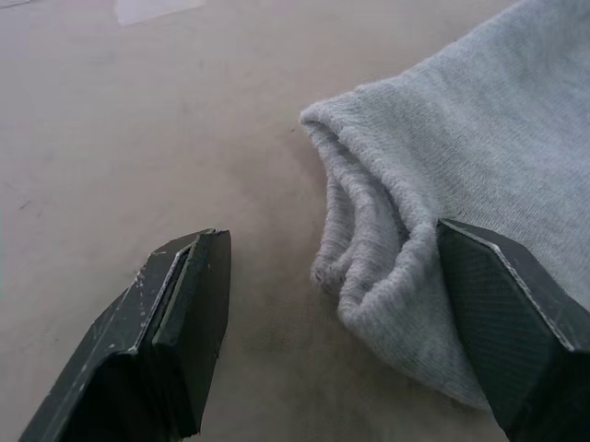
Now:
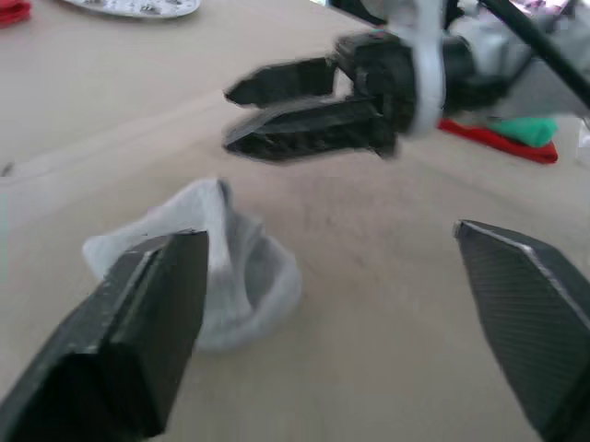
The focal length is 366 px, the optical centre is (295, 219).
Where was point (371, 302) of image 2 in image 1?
out of view
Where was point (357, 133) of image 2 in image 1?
out of view
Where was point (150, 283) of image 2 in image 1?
on the gripper
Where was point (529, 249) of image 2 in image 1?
on the gripper
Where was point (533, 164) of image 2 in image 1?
out of view
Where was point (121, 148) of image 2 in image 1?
out of view
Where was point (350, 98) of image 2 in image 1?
out of view
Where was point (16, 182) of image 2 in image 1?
out of view
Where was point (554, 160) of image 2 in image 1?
out of view
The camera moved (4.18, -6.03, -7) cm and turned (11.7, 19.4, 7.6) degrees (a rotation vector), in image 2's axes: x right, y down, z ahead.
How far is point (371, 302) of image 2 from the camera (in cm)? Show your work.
In image 1: out of view, so can't triangulate
Depth ≈ 23.2 cm
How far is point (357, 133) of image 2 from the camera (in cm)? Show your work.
In image 1: out of view, so can't triangulate
Depth ≈ 18.1 cm
